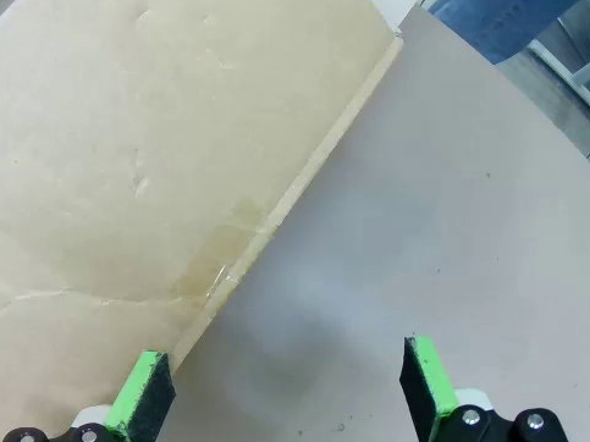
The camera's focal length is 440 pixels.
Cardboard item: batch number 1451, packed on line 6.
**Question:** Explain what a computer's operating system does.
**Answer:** It manages the computer's hardware and lets other programs run on it.

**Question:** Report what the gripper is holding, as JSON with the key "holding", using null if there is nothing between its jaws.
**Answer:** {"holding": null}

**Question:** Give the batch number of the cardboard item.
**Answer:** 1451

**Question:** Is the distance from the camera to the box at (119, 144) smaller than the distance from the camera to the table at (461, 205)? Return a boolean.
**Answer:** True

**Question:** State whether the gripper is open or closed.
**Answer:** Open, jaws spread apart

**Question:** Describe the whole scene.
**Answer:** A large piece of brown cardboard, possibly a box, with creases and a bit of clear tape near its edge fills the left side of the view, beside a plain pale grey surface. Two gripper fingers with bright green and black pads reach in from the bottom, and something blue is partly visible in the top right corner.

